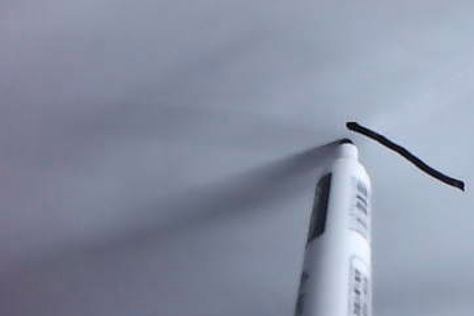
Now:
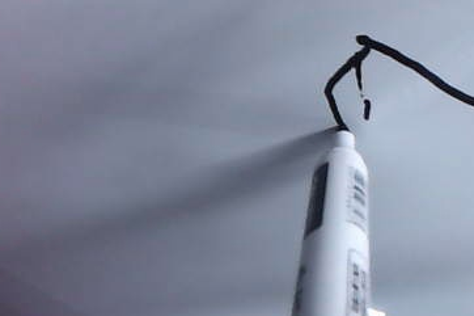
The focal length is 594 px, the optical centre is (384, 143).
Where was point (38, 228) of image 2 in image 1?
[42, 287]
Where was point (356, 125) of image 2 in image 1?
hidden
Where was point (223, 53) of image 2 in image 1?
[225, 133]
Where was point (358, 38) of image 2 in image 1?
[348, 124]
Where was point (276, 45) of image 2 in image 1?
[275, 127]
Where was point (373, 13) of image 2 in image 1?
[362, 104]
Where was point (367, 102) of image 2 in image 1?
hidden
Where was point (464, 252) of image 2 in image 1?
out of view
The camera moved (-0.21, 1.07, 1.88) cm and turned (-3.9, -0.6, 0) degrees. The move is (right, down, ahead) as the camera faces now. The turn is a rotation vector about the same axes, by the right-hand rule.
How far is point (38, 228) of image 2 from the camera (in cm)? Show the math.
Match in image 1: (42, 287)
Lens distortion: small
Without the rotation = (42, 287) rotated by (3.9, 0.6, 0) degrees = (55, 244)
Disparity in x = 55 − 38 = 17 px
Pixels from centre = 55 − 384 = -329 px
Depth = (focal length × move right − pixels from centre × move ahead) ÷ disparity = (594 × (-0.21) − (-329) × 1.88) ÷ 17 = (-124.74 − (-618.52)) ÷ 17 = 493.78 ÷ 17 = 29.0 cm
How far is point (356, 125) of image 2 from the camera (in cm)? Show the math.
Match in image 1: hidden, so can't triangulate
Depth by eye ≈ 18.4 cm
